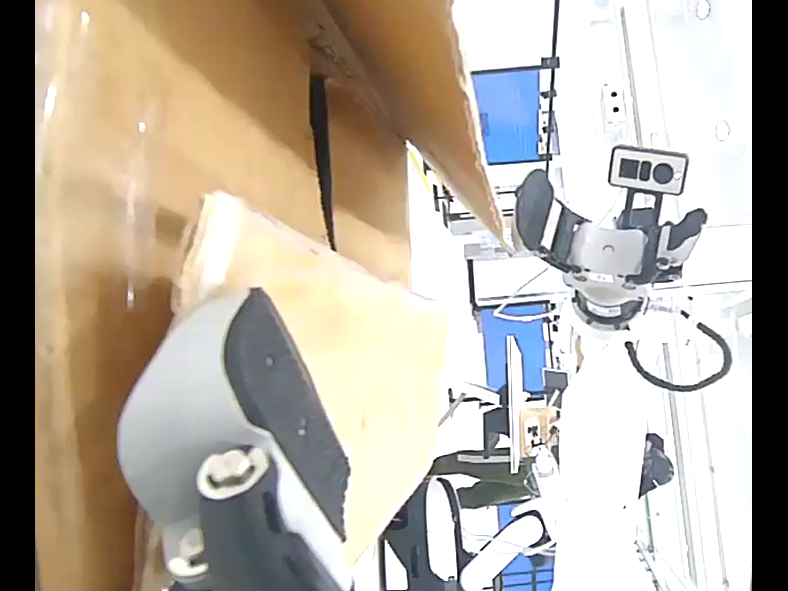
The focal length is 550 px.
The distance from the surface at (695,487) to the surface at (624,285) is 9.38 m.
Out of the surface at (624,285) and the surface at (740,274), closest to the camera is the surface at (624,285).
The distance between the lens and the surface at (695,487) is 7.93 m.
